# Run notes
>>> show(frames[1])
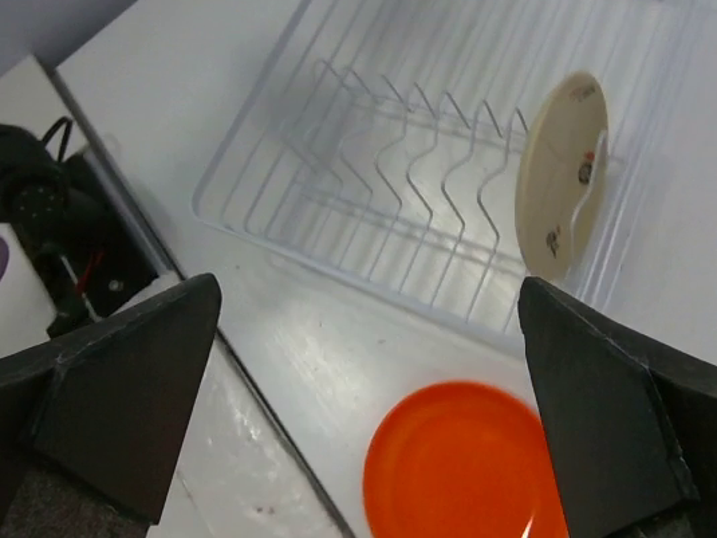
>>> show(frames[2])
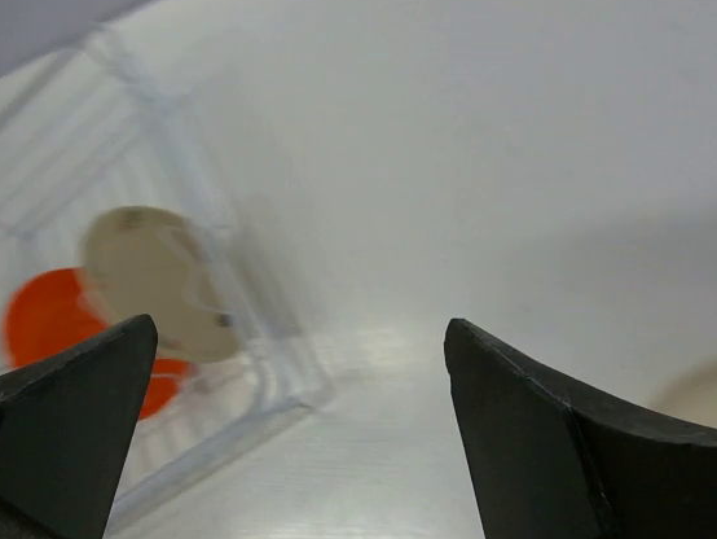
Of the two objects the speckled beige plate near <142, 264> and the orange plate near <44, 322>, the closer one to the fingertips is the speckled beige plate.
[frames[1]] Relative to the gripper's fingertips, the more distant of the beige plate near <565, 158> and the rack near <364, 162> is the rack.
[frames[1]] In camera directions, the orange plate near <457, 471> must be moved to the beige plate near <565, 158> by 7 centimeters to the right, 23 centimeters up and 4 centimeters back.
